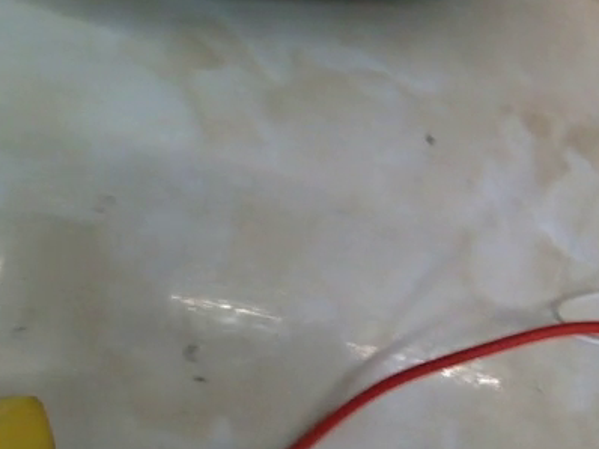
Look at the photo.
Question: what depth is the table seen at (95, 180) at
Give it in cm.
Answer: Maybe 12.8 centimeters.

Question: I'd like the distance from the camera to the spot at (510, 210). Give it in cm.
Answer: The spot at (510, 210) sits about 16.0 centimeters away.

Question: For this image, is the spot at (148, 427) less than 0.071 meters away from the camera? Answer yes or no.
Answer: No.

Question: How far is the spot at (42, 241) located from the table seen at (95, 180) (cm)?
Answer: Straight line: 1.6 centimeters.

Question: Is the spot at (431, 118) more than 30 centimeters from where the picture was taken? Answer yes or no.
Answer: No.

